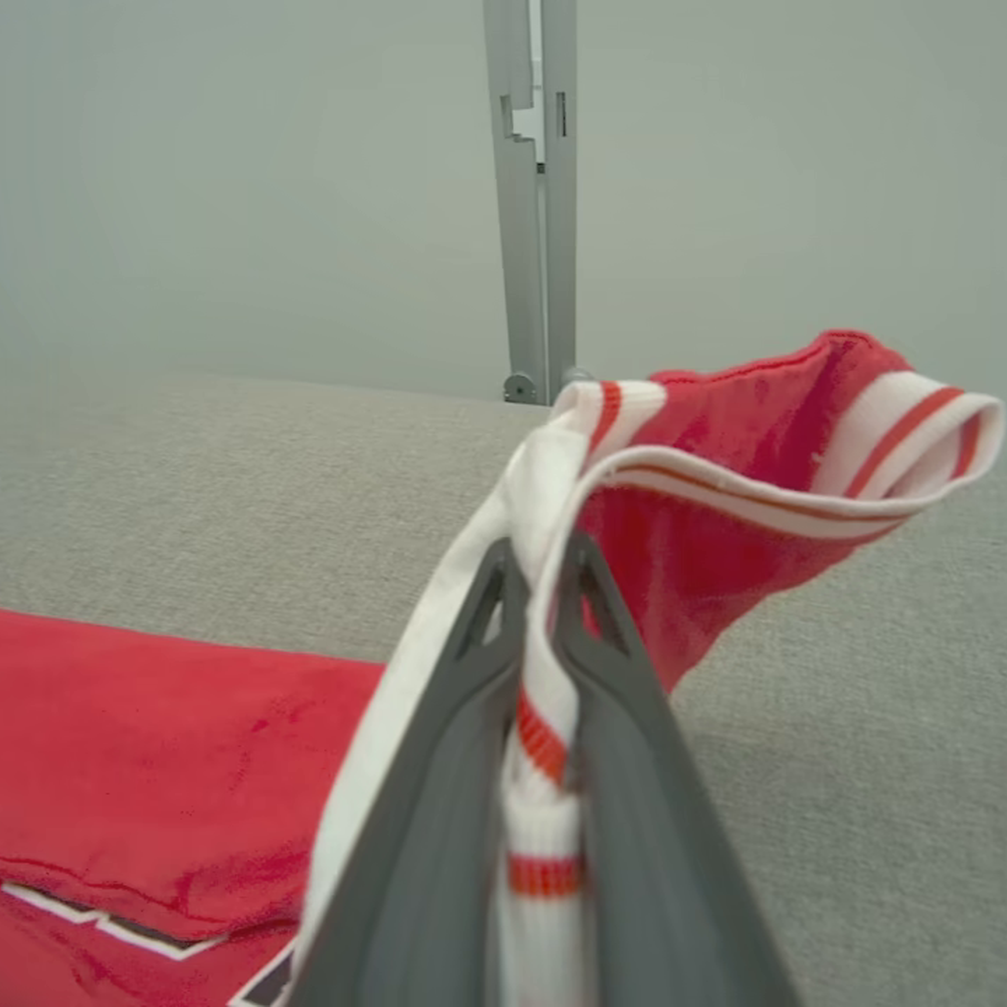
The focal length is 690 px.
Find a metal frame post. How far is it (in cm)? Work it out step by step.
Position in the image: (530, 197)
Endpoints: (498, 202), (576, 199)
Size in pixels = √((576 - 498)² + (202 - 199)²) = 78 px
Actual size ≈ 7.5 cm
Distance from the camera = focal length × actual size / size in pixels = 690 × 7.5 / 78 = 66.3 cm
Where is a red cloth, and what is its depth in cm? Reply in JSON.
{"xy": [42, 757], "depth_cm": 22.5}
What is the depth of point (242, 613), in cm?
27.8
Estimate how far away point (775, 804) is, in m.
0.204
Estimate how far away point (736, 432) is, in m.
0.140
